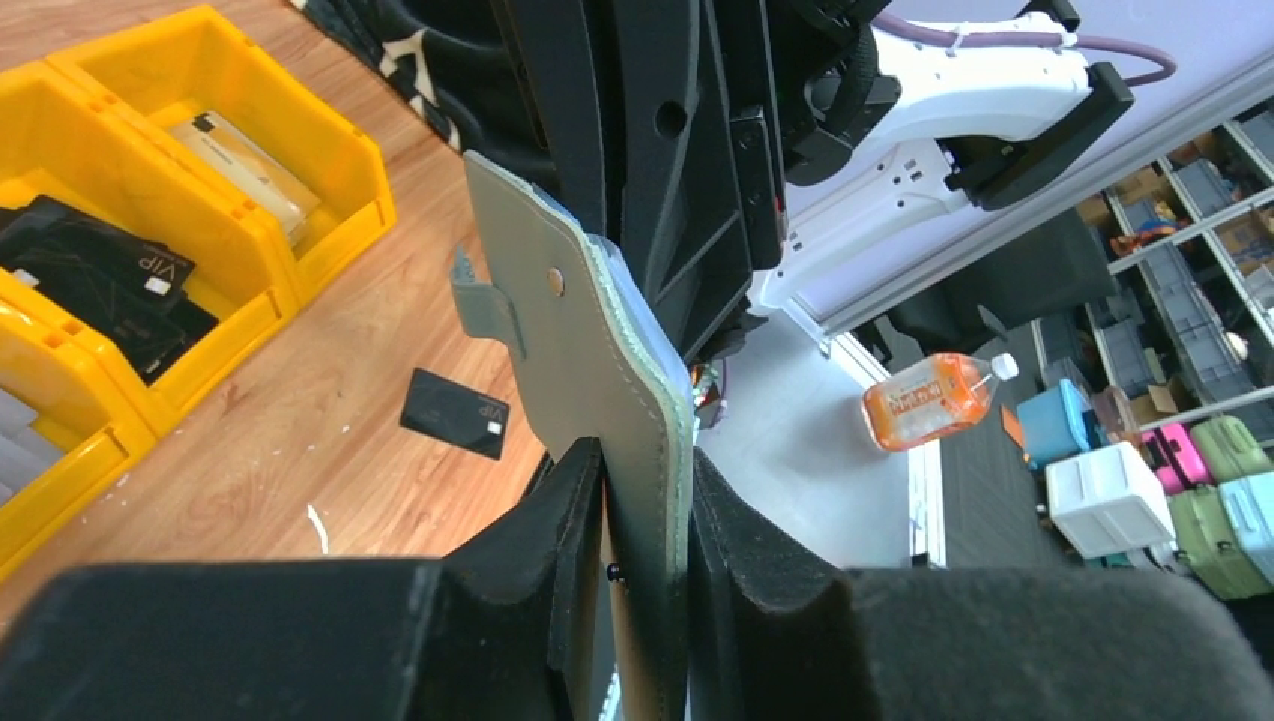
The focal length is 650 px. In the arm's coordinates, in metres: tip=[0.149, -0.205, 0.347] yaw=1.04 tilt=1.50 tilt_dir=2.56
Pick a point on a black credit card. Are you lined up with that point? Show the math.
Black credit card: pixel (452, 413)
Spot straight below the gripper: (294, 663)
Error right in the picture ≈ 0.058 m
Error up in the picture ≈ 0.190 m
Picture right, in the arm's axes = (cos(yaw), sin(yaw)) = (cos(1.04), sin(1.04)) = (0.506, 0.862)
Picture up, in the arm's axes = (-sin(yaw), cos(yaw)) = (-0.862, 0.506)
Move = error right × picture right + error up × picture up = 0.058 × (0.506, 0.862) + 0.190 × (-0.862, 0.506) = (-0.134, 0.146) m
Target = tip + move = (0.149, -0.205) + (-0.134, 0.146) = (0.015, -0.059) m
Distance to move = √((-0.134)² + 0.146²) = 0.198 m
Lined up (within 0.02 m)? 0.198 ≥ 0.02, so no
